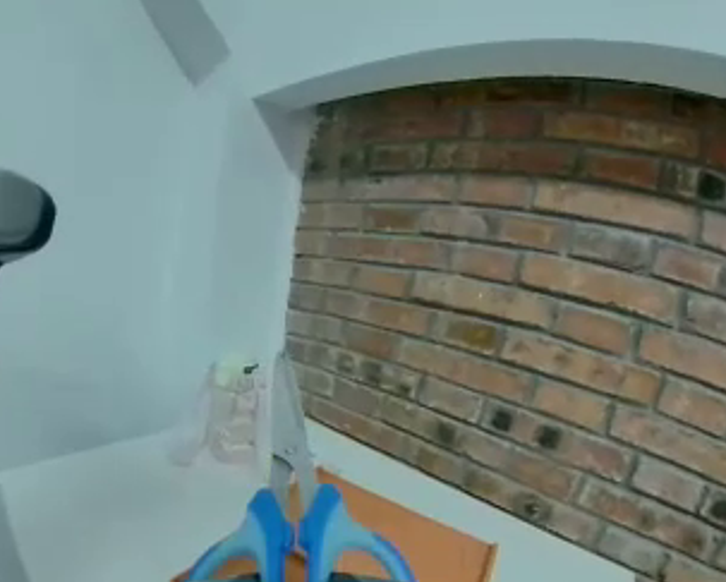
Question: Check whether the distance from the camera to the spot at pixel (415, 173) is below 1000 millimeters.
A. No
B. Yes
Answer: B

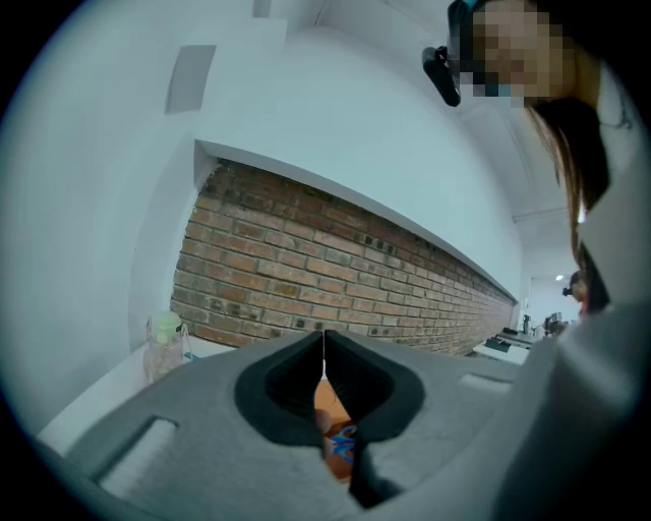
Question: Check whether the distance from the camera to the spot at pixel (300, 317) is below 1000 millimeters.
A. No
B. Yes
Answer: B

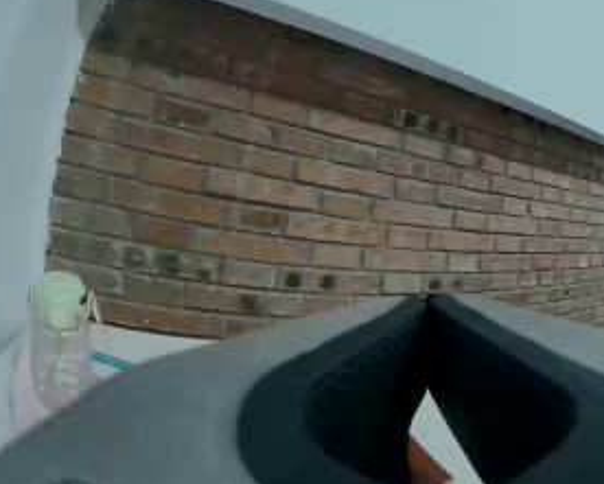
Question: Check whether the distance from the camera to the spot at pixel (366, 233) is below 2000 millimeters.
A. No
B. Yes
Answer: B

